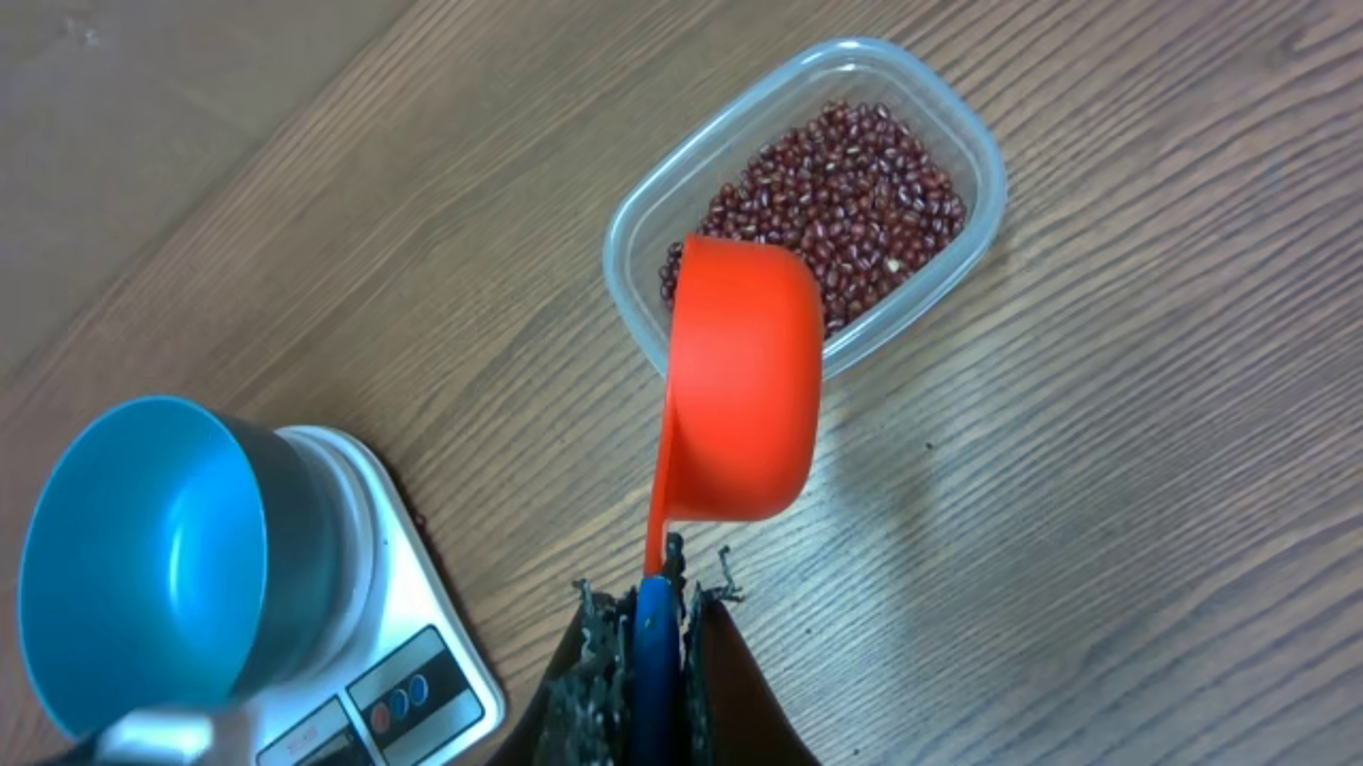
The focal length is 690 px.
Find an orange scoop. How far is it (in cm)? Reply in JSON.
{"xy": [746, 358], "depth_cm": 11.8}
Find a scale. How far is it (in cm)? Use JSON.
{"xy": [390, 701], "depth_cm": 36.5}
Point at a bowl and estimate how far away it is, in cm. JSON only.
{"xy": [855, 67], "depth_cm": 29.1}
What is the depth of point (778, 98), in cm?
29.9
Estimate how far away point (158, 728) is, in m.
0.24
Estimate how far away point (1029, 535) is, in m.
0.30
